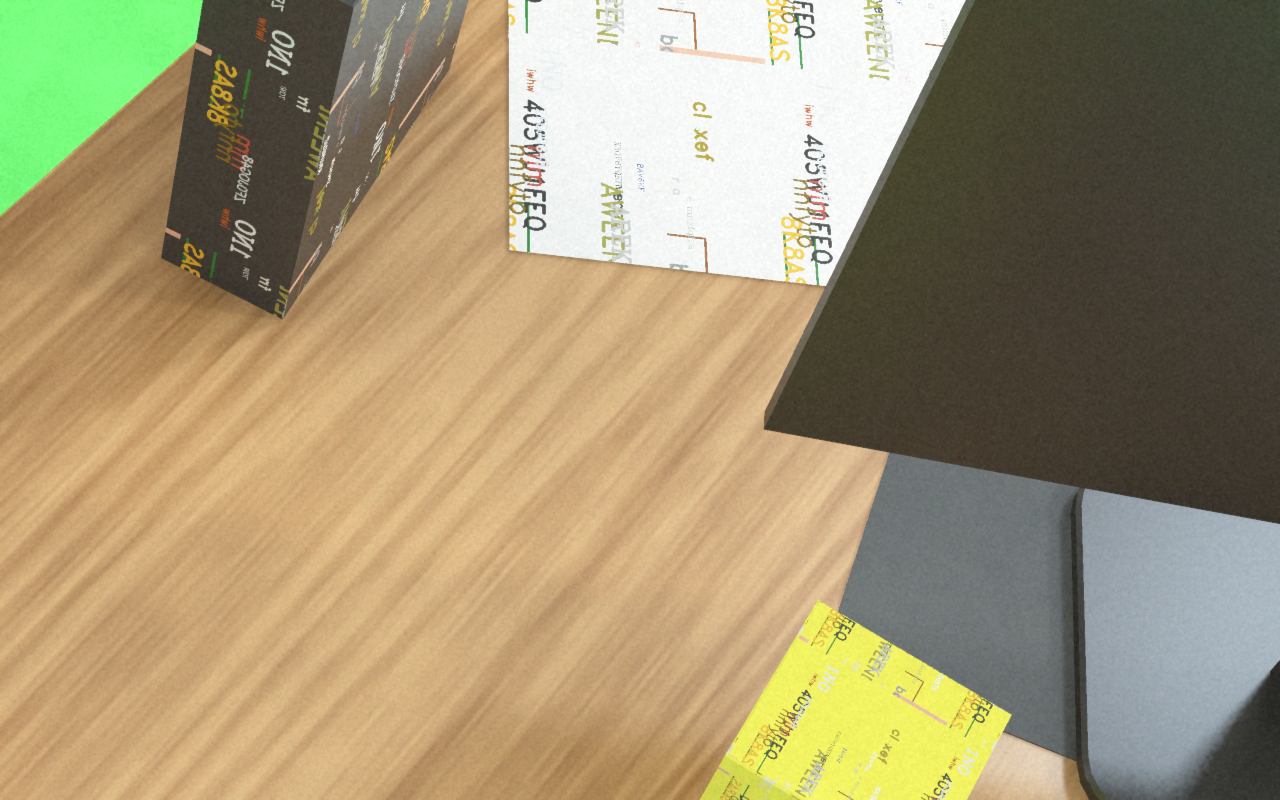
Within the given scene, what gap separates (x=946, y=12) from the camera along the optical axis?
4.544 ft

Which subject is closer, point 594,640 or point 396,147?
point 594,640

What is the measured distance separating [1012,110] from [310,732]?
14.63 inches

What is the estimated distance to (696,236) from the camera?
1277 millimetres

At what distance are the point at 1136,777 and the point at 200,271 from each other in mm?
432

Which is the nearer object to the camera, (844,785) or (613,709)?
(844,785)

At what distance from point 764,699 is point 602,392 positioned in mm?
315

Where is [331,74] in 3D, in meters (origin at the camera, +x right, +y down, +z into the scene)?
(-0.114, -0.120, 1.075)

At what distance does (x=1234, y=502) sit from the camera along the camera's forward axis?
1108mm

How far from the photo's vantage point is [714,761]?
1.139 metres

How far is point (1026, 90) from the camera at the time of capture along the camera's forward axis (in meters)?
0.920

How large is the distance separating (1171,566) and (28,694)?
47.3 centimetres

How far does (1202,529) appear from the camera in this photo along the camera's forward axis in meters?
1.241

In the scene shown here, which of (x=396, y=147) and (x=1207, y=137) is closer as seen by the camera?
(x=1207, y=137)

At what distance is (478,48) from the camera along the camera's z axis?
4.292ft

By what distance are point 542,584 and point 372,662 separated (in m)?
0.079

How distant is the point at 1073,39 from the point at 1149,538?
0.382 meters

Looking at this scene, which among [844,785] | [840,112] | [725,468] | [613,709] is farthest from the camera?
[840,112]

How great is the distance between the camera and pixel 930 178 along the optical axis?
959mm

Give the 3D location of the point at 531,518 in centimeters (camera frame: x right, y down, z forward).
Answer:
(-4.4, 4.8, 118.0)

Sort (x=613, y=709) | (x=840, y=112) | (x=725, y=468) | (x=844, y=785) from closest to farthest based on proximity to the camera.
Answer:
(x=844, y=785), (x=613, y=709), (x=725, y=468), (x=840, y=112)

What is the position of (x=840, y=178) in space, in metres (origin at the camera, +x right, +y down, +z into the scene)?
(0.090, -0.100, 1.314)

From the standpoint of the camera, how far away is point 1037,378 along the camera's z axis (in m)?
1.049
